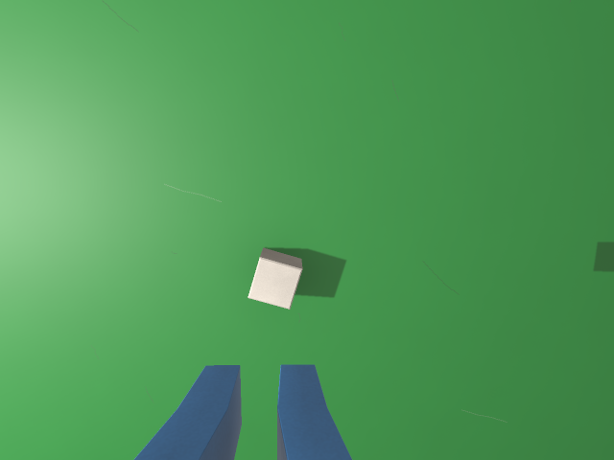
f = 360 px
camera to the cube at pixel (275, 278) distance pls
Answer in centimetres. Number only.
26
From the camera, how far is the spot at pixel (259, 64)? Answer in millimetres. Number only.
269
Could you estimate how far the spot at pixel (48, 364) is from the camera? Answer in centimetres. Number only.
30
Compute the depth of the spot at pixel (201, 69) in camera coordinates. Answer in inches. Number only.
11
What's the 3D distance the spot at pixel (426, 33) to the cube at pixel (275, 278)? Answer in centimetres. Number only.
22
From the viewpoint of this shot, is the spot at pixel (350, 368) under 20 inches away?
yes
